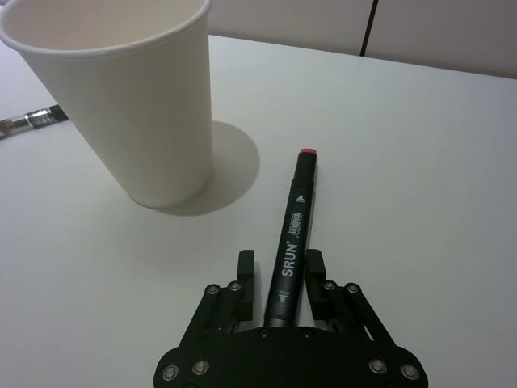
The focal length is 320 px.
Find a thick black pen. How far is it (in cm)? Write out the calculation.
Location: (287, 274)
Edges: (280, 236), (306, 240)
Size in the image = √((306 - 280)² + (240 - 236)²) = 26 px
Physical size ≈ 1.5 cm
Distance = focal length · physical size / size in the image = 320 · 1.5 / 26 = 18.5 cm
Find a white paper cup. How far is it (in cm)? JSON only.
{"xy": [123, 64], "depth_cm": 11.9}
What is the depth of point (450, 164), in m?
0.232
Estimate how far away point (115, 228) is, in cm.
20.0
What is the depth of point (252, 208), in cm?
20.9
